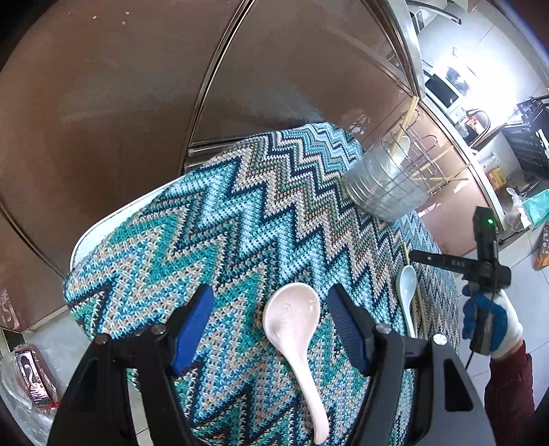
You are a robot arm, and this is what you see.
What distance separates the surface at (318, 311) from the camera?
153 mm.
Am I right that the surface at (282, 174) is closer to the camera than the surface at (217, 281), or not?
No.
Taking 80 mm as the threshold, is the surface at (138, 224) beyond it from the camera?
Yes.
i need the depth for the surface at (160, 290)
120 mm.
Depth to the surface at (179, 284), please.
129 mm.
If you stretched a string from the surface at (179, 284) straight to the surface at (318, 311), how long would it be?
104 mm.
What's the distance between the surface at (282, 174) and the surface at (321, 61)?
197 mm.
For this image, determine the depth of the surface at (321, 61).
233 mm.
